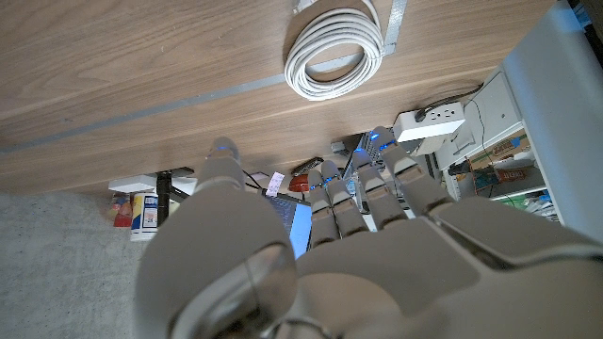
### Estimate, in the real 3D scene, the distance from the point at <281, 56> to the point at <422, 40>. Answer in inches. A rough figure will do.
The estimated distance from the point at <422, 40> to the point at <281, 56> is 9 in.

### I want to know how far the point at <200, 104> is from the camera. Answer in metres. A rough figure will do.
The point at <200, 104> is at a depth of 0.41 m.

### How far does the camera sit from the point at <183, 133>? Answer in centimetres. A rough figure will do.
Measured from the camera, the point at <183, 133> is 49 cm away.

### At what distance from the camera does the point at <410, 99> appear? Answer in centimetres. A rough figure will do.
In camera coordinates, the point at <410, 99> has a depth of 47 cm.

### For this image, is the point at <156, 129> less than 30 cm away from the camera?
nope

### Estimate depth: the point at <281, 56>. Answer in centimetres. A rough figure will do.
From where the picture was taken, the point at <281, 56> is about 32 cm away.

